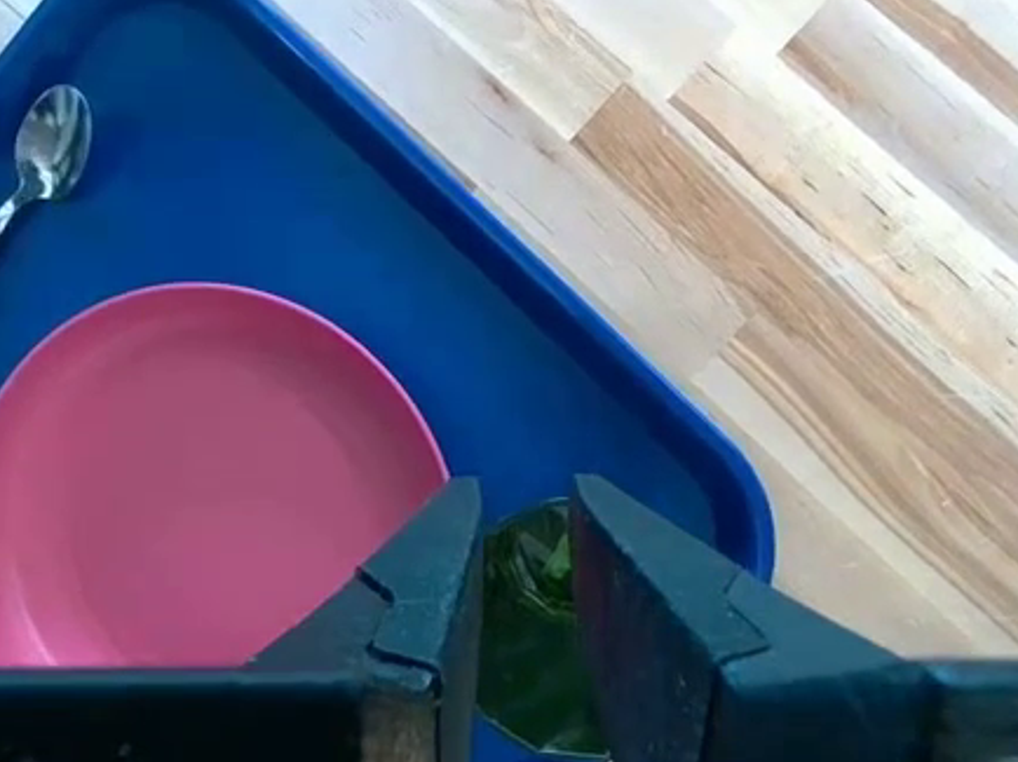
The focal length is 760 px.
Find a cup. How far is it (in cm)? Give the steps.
Pixel: (528, 636)
Edge pixels: (511, 520), (545, 752)
Size in pixels = sqrt((545 - 511)**2 + (752 - 520)**2) = 234 px
Actual size ~ 10.9 cm
Distance = focal length * actual size / size in pixels = 760 * 10.9 / 234 = 35.4 cm
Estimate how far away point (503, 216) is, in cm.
36.9
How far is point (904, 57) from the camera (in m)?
0.34
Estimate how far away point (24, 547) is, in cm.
38.9
